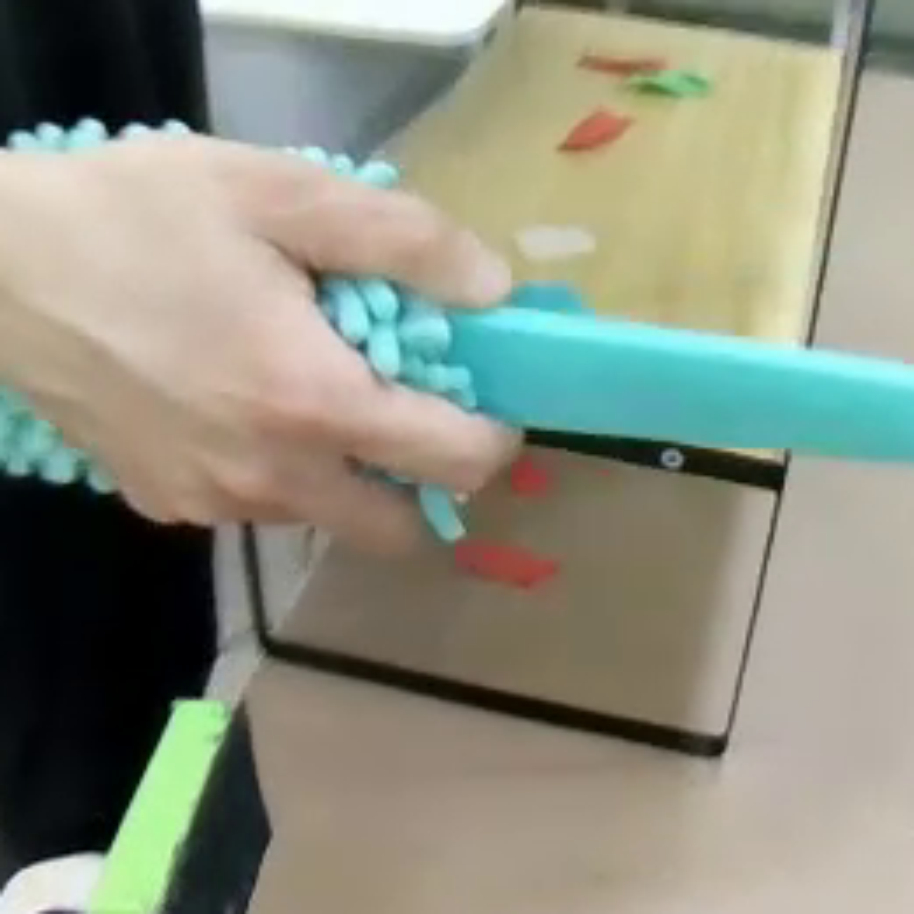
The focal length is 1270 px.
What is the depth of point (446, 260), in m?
0.286
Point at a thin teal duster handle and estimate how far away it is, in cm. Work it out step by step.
Location: (579, 372)
Edge pixels: (722, 445), (735, 341)
Span in pixels = √((735 - 722)² + (445 - 341)²) = 105 px
True span ≈ 2.5 cm
Distance from the camera = focal length × true span / span in pixels = 1270 × 2.5 / 105 = 30.2 cm
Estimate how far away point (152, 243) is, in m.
0.268
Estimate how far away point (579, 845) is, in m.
0.470
